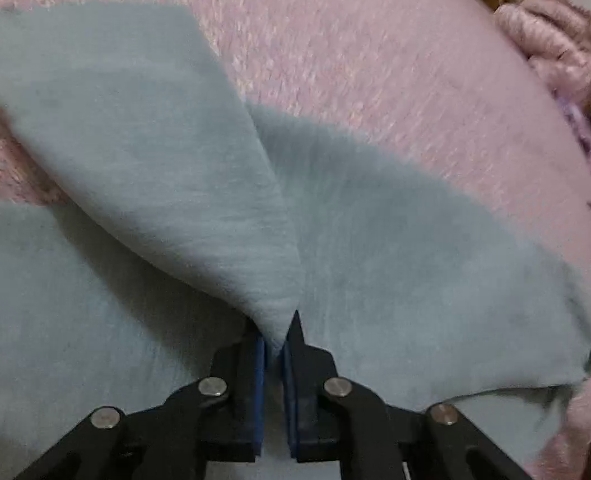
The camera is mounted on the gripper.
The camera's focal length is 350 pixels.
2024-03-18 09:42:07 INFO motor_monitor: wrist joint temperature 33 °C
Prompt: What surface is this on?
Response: Pink, shiny-textured fabric

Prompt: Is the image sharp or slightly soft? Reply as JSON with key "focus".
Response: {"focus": "slightly soft"}

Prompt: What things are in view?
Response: A black two-fingered gripper, a grey-green cloth and pink fabric are in view.

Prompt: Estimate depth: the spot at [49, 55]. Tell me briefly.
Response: About 141 mm from the camera.

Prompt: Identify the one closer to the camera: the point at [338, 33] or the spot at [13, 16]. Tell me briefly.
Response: The spot at [13, 16].

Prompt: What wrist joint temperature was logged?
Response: The logged wrist joint temperature was 33 °C.

